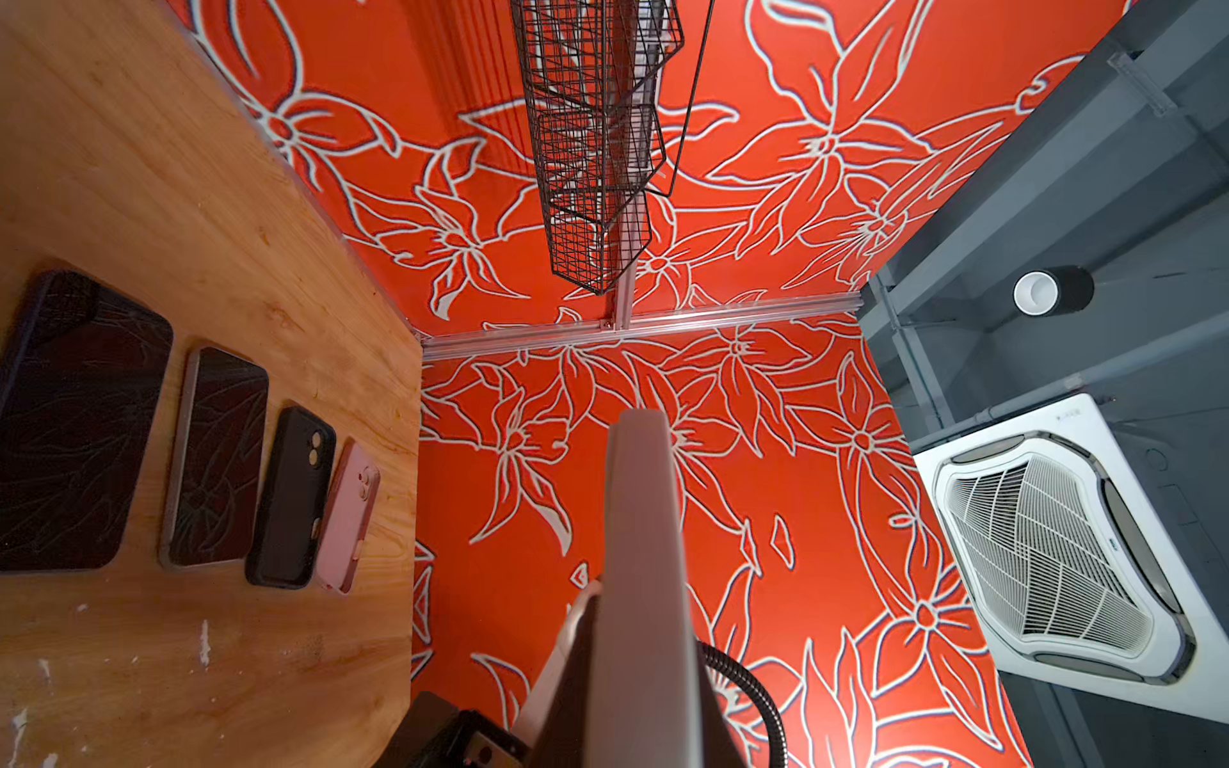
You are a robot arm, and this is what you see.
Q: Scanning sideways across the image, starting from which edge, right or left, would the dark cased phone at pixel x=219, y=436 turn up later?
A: right
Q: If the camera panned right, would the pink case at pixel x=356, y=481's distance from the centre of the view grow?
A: yes
